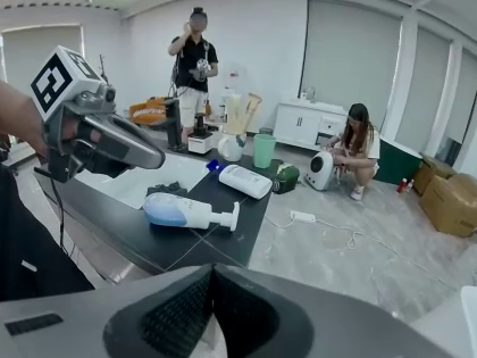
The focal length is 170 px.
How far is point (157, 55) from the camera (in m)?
3.081
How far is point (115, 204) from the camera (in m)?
0.355
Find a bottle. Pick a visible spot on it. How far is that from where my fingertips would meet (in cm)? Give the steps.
Where the fingertips would meet: at (205, 260), depth ≈ 10.7 cm
Bottle: at (162, 208), depth ≈ 28.8 cm
Ahead = object depth − fingertip depth = 28.8 − 10.7 = 18.1 cm
Right of the fingertips ≈ -8.5 cm
Down from the fingertips ≈ -0.3 cm
Total distance = √(ahead² + right² + down²) = √(18.1² + (-8.5)² + (-0.3)²) = 20.0 cm
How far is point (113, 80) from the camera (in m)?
3.338
